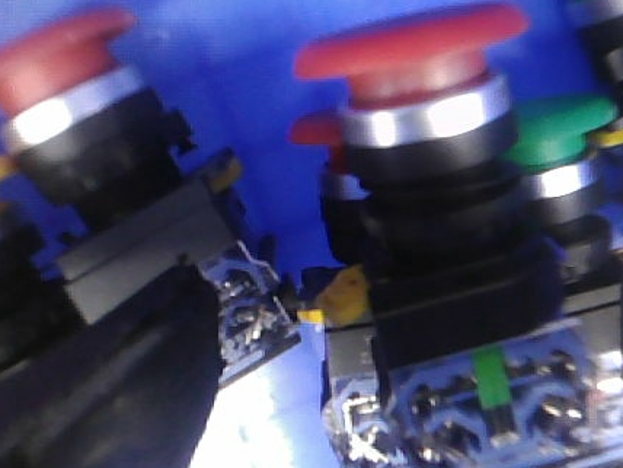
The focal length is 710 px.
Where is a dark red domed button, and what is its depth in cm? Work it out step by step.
Position in the image: (64, 54)
Edge pixels: (28, 34), (56, 94)
Size in pixels = sqrt((56 - 28)**2 + (94 - 34)**2) = 66 px
Actual size ~ 1.2 cm
Depth = focal length * actual size / size in pixels = 710 * 1.2 / 66 = 12.9 cm
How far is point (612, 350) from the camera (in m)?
0.15
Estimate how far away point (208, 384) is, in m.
0.10
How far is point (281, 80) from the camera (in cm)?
16.6
